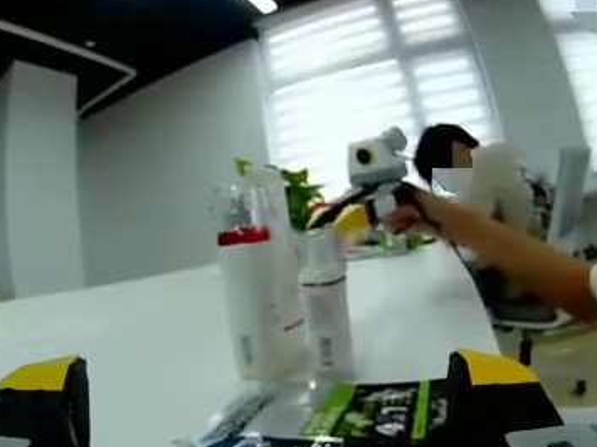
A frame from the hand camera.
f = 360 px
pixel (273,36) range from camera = 2783 mm
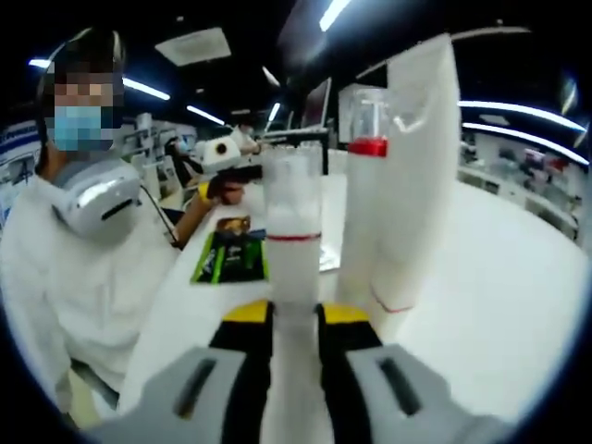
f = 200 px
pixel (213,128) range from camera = 4847 mm
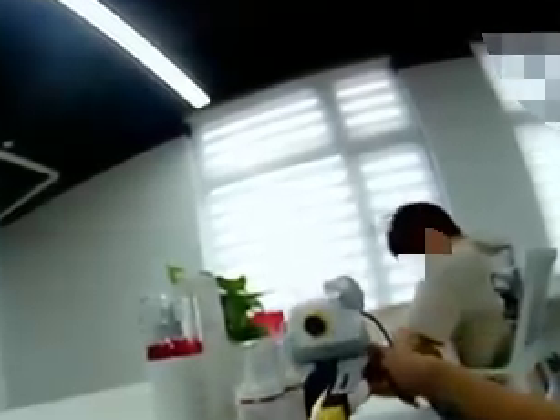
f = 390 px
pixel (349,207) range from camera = 2637 mm
